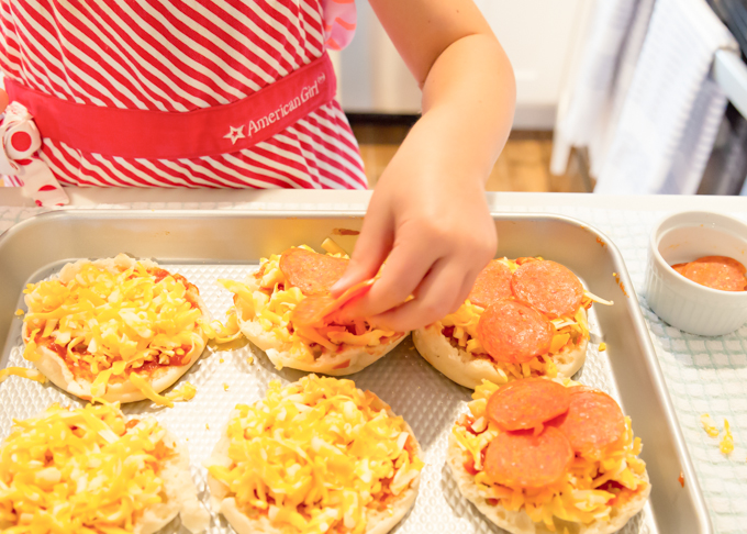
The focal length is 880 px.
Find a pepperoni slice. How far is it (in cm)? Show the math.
Pixel: (528, 458)
Edges: (485, 464), (572, 453)
Apparent size = √((572 − 485)² + (464 − 453)²) = 88 px
Physical size ≈ 3.9 cm
Distance = focal length × physical size ÷ apparent size = 880 × 3.9 ÷ 88 = 39.0 cm
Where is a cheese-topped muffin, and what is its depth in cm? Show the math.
Pixel: (113, 329)
Edges: (23, 329), (205, 324)
Apparent size = √((205 − 23)² + (329 − 324)²) = 182 px
Physical size ≈ 9.1 cm
Distance = focal length × physical size ÷ apparent size = 880 × 9.1 ÷ 182 = 44.0 cm
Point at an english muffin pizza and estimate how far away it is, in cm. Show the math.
Pixel: (512, 326)
Edges: (422, 355), (604, 300)
Apparent size = √((604 − 422)² + (355 − 300)²) = 190 px
Physical size ≈ 9.5 cm
Distance = focal length × physical size ÷ apparent size = 880 × 9.5 ÷ 190 = 44.0 cm
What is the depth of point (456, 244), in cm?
35.8
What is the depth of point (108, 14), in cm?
44.0
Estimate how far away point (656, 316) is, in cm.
46.3
